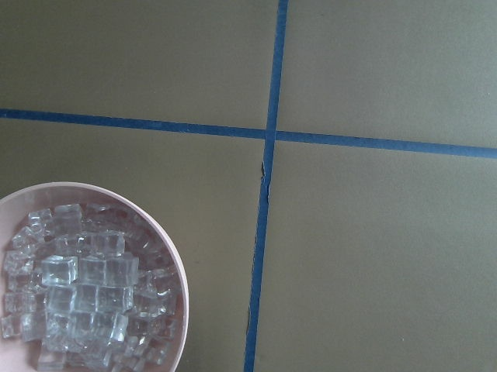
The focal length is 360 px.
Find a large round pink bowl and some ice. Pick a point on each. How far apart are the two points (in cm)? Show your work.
Large round pink bowl: pixel (18, 356), depth ~ 33.0 cm
Ice: pixel (59, 269), depth ~ 31.9 cm
Gap across the image ~ 9.5 cm
Depth gap = 33.0 - 31.9 = 1.1 cm
Total distance = sqrt(gap across the image**2 + depth gap**2) = sqrt(9.5**2 + 1.1**2) = 9.6 cm
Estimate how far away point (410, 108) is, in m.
0.373
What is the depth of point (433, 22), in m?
0.376
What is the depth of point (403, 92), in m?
0.374
